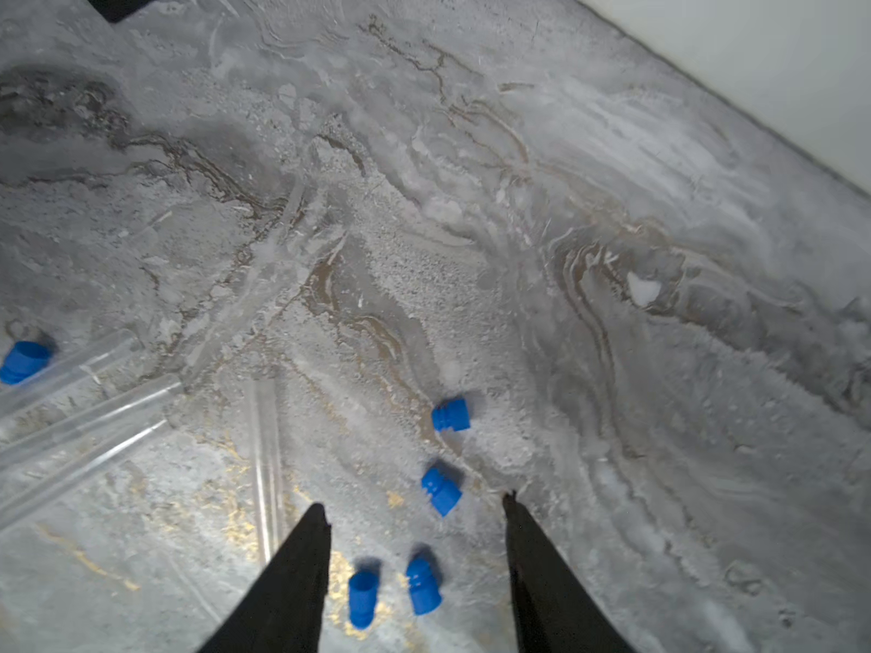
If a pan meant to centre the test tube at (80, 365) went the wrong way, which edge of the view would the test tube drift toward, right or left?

left

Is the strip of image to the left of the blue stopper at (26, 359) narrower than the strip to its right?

yes

